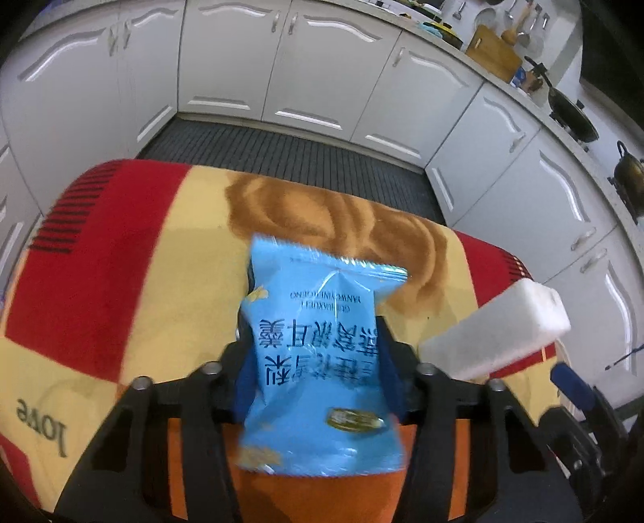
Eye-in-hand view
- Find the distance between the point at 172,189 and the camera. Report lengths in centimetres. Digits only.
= 15.8
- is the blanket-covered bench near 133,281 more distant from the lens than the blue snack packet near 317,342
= Yes.
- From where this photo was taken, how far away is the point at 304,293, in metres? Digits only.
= 0.100
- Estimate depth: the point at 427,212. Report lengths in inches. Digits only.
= 43.8
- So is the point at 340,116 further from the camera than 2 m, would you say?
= No.
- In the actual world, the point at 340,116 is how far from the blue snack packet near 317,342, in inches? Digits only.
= 46.9
